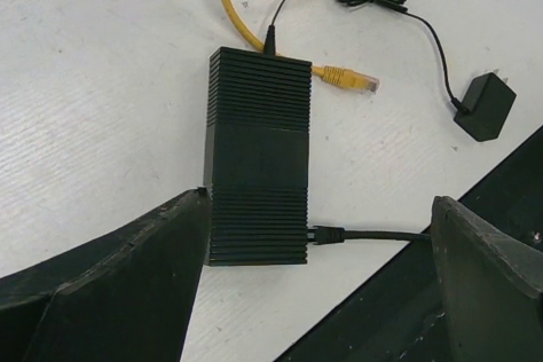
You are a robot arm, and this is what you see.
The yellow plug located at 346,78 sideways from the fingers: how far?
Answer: 1.1cm to the right to line up with the yellow plug located at 346,78.
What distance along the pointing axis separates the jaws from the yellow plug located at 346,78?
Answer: 19.8cm along the approach axis.
